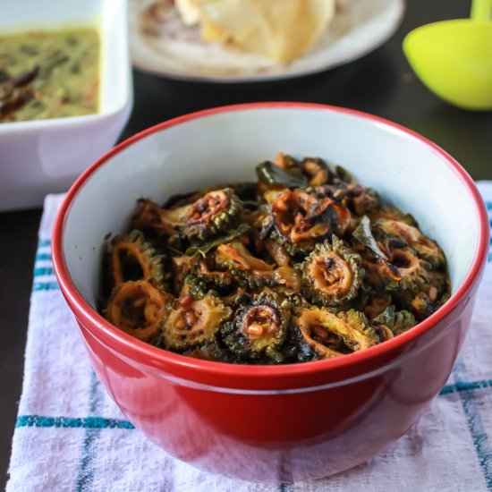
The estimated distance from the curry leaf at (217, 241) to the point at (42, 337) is 0.11 m.
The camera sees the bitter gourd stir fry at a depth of 0.40 m.
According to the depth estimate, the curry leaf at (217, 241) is 0.41 m from the camera.
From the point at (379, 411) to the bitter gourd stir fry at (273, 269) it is 0.07 m.
